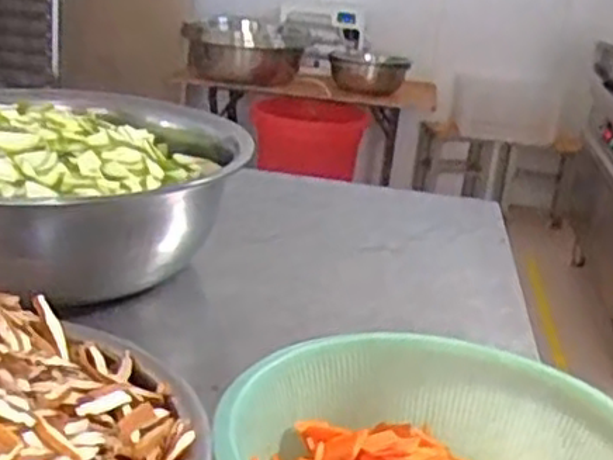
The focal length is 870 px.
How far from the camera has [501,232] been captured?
1476 mm

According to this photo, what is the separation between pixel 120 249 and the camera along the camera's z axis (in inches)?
40.84

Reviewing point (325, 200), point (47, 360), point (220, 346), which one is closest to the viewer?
point (47, 360)

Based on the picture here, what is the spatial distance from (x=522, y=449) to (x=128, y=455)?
0.377 metres

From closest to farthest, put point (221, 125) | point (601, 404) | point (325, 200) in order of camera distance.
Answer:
point (601, 404), point (221, 125), point (325, 200)

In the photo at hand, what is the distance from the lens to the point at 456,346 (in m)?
0.817

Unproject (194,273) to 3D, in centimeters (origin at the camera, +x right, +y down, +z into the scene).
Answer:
(-14.9, 5.8, 116.1)

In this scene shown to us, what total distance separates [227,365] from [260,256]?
0.330 m

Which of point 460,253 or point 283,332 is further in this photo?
point 460,253

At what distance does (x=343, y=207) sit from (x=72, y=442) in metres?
1.062

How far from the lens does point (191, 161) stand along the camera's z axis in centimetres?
126.7

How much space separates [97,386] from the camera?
2.060 feet

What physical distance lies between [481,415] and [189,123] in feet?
2.540

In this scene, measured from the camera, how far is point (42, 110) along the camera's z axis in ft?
3.763

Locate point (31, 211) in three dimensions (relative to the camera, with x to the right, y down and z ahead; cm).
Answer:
(-29.1, -1.9, 92.9)

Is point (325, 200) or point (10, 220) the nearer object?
point (10, 220)

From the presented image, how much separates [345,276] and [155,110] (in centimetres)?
43.4

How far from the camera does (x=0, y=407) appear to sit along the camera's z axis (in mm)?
518

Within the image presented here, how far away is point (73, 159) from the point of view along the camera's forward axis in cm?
109.1

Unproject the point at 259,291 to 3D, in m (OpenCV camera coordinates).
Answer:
(-0.063, 0.084, 1.173)

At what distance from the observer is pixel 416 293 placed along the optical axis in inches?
49.19

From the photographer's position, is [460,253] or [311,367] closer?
[311,367]

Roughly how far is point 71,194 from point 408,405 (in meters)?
0.473
